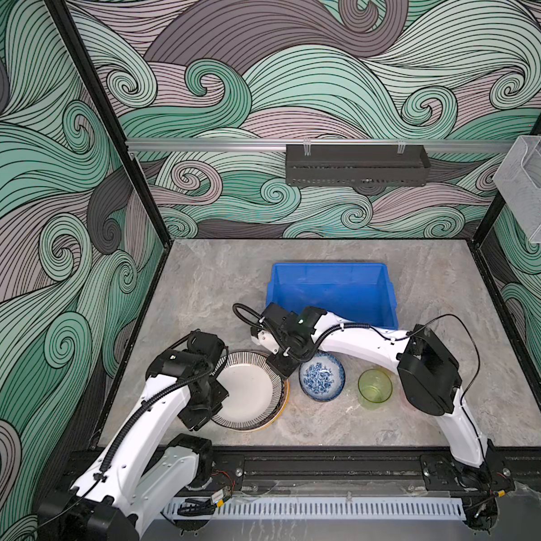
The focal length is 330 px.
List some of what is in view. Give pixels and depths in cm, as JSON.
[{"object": "green transparent cup", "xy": [375, 386], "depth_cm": 87.2}, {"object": "black base rail", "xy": [533, 469], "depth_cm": 76.1}, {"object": "white slotted cable duct", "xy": [436, 508], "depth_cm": 71.2}]
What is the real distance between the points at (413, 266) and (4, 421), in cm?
112.1
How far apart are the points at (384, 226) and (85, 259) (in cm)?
95.3
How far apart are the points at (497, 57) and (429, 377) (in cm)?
80.2
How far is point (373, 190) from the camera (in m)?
1.12
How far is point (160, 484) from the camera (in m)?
0.53
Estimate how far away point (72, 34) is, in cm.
74.8
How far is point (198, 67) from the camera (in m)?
0.83
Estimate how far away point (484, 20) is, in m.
0.76
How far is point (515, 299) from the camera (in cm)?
106.7
